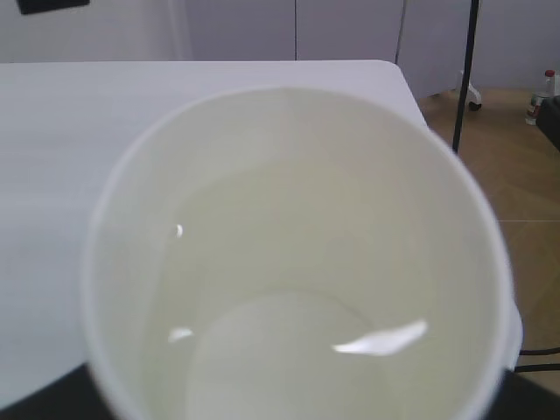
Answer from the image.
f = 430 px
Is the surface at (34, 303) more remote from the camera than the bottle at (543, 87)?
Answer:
No
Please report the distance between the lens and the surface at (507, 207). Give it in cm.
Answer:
The depth is 137.8 cm.
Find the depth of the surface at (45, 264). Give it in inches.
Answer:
Its depth is about 10.7 in.
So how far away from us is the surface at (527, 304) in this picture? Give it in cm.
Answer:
Close to 109.4 cm.
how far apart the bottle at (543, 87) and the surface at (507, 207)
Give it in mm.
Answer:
approx 849 mm
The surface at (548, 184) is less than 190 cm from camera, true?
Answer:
Yes
